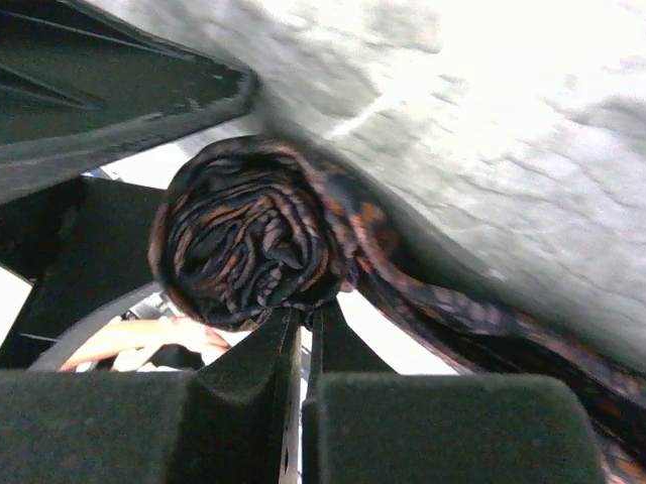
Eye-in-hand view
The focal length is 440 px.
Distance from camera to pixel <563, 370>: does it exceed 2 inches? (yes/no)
Yes
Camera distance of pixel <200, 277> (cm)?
Estimated at 12.4 centimetres.
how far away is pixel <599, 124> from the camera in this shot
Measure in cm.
I'd say 6.2 centimetres.
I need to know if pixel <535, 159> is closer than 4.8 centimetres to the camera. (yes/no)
No
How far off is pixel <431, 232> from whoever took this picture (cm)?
The depth is 11.0 centimetres.
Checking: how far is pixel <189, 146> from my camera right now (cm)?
It's roughly 18.5 centimetres from the lens.
